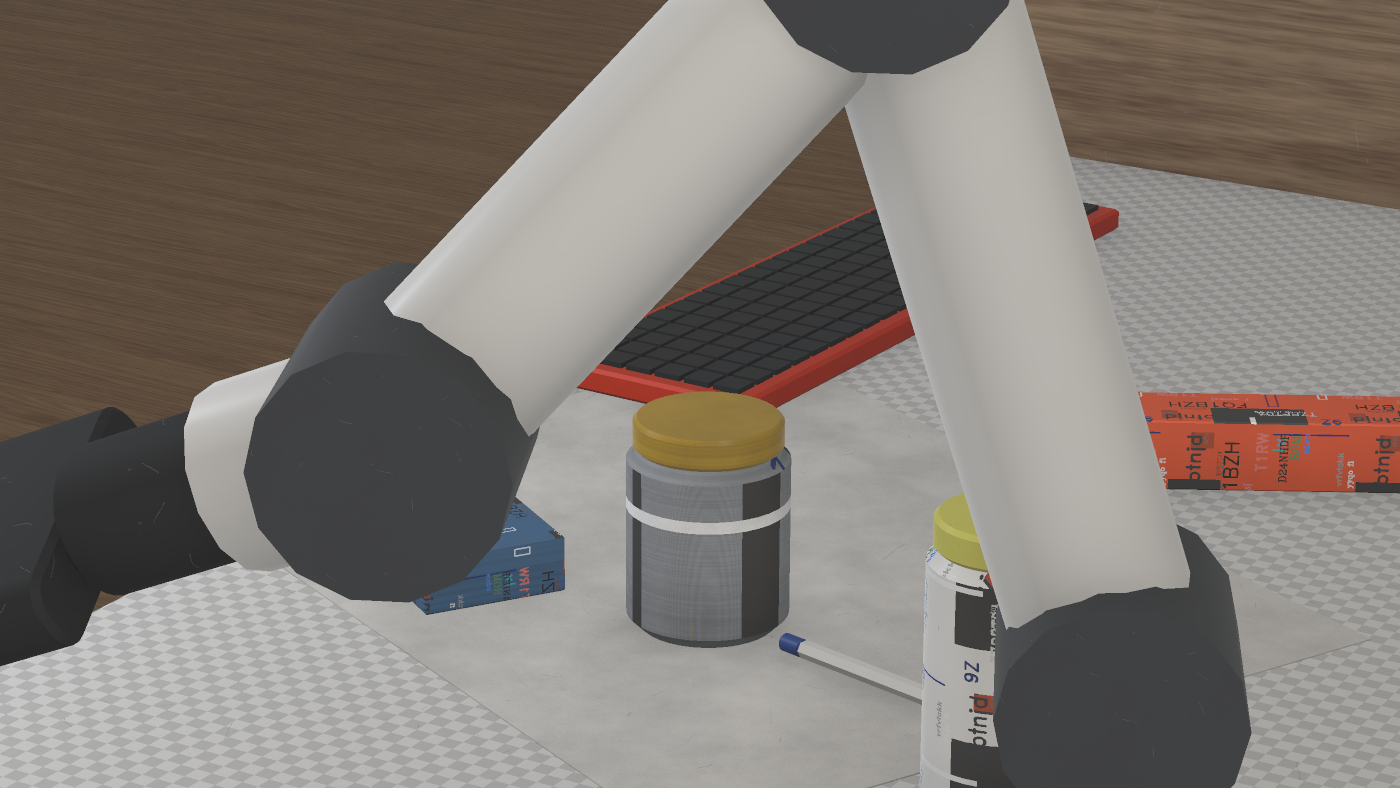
camera to the pencil at [851, 667] distance pls Answer: 165 cm
From this vantage point, how far off is the jar at [708, 519]? Answer: 165 cm
What's the z-distance of point [566, 437] from the camera? Answer: 194 cm
please estimate depth for point [722, 191] Answer: 128 cm
camera to point [19, 748] longer than camera to point [1065, 196]? Return a boolean. Answer: true
